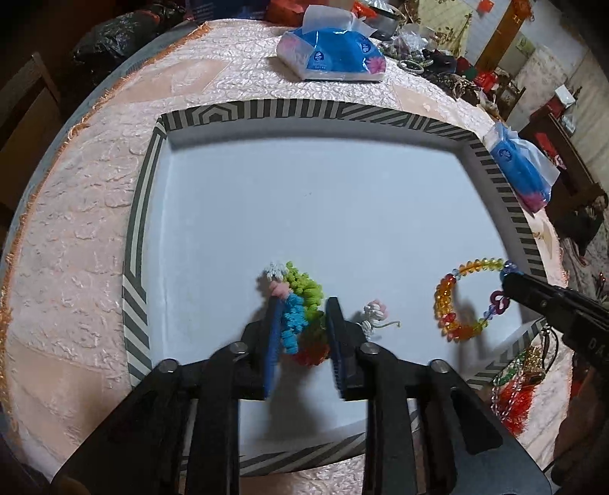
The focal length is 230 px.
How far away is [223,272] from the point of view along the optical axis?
13.3cm

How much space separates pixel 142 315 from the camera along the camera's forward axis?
0.096 m

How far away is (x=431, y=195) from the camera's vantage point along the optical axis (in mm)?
185

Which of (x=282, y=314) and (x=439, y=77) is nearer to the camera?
(x=282, y=314)

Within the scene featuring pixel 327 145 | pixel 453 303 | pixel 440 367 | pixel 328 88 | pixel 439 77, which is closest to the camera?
pixel 440 367

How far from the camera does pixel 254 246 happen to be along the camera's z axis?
142mm

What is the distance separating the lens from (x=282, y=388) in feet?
0.372

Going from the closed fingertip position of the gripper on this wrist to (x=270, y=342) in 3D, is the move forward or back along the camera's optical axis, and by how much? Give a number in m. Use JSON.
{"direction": "back", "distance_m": 0.045}

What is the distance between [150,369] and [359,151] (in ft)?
0.716

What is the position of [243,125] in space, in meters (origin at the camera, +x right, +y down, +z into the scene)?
(-0.046, -0.099, 0.165)

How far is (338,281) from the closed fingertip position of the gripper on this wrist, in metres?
0.030

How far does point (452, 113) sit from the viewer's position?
0.287 m

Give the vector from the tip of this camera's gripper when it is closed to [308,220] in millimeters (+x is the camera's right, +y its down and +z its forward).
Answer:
(5, -54, 24)

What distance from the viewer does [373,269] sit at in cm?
14.8

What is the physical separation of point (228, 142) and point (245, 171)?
0.120 ft

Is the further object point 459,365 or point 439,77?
point 439,77

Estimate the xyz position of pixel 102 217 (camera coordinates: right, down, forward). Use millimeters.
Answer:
(-153, -25, 132)

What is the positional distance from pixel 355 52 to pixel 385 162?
0.606 ft

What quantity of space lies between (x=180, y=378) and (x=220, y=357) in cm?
1.7

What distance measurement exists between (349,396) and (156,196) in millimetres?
155

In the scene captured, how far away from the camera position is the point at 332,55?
0.722 feet

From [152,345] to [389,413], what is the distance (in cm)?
11.4

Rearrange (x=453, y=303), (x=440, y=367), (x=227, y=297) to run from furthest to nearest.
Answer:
(x=453, y=303) → (x=227, y=297) → (x=440, y=367)

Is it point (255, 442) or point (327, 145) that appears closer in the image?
point (255, 442)

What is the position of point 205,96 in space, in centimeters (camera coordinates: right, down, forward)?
(-10.4, -16.6, 20.0)

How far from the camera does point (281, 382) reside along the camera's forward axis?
4.51 inches

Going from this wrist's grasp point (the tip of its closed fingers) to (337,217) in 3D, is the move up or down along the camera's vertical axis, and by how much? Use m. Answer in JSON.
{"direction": "up", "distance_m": 0.057}
